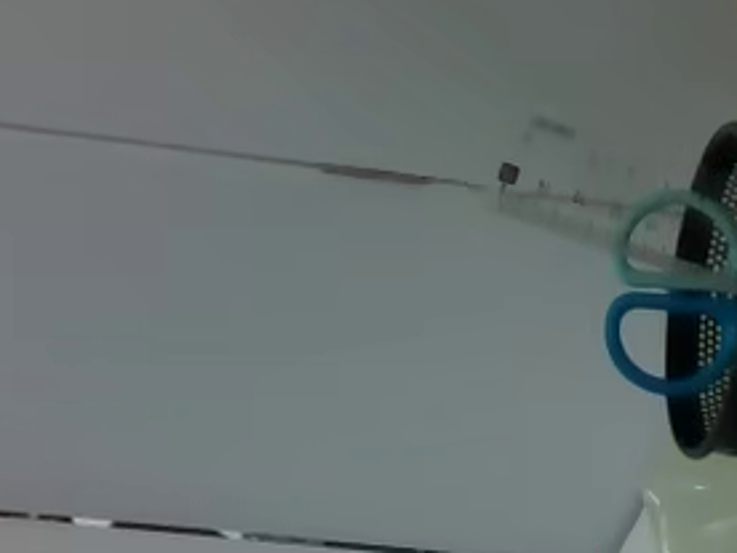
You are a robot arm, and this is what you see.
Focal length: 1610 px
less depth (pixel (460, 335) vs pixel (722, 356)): Pixel (722, 356).
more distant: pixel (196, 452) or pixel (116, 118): Pixel (196, 452).
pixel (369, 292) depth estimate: 776 millimetres.
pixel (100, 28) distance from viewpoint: 633 millimetres.
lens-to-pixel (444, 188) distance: 700 millimetres.
